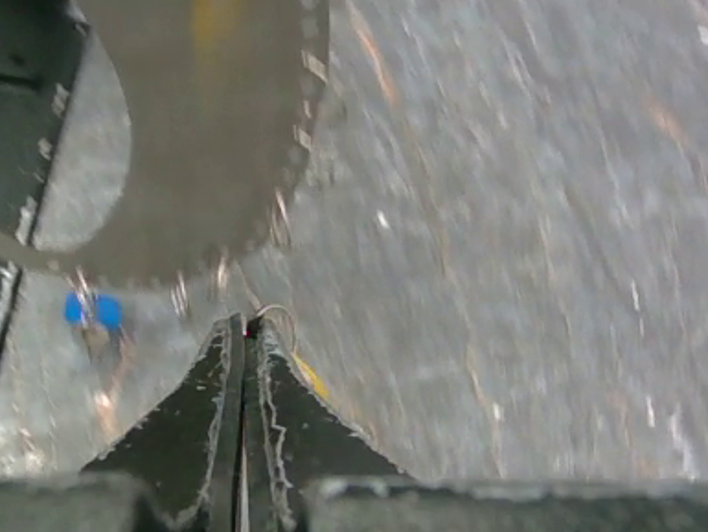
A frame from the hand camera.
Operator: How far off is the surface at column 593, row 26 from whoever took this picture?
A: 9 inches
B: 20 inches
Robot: B: 20 inches
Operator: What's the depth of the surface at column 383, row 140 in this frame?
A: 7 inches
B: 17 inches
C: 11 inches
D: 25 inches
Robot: B: 17 inches
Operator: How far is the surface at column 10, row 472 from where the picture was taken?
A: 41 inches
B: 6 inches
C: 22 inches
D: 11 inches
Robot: D: 11 inches
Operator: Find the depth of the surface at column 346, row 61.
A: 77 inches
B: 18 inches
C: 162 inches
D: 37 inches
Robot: B: 18 inches
